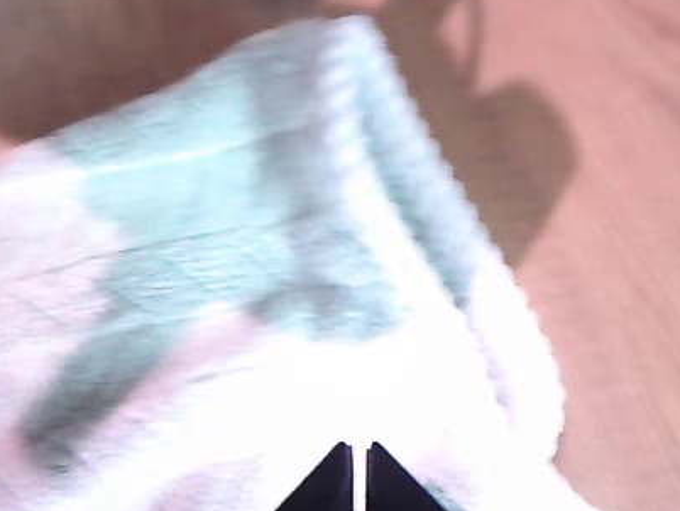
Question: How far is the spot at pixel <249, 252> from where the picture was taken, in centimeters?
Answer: 20.4 cm

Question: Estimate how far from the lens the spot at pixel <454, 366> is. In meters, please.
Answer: 0.201 m

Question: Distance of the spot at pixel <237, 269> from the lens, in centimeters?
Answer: 20.3 cm

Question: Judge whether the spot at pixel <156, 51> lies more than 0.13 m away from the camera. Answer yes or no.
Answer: yes

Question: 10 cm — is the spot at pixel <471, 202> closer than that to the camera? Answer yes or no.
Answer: no

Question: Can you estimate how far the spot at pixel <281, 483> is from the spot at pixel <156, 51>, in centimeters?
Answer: 13.2 cm

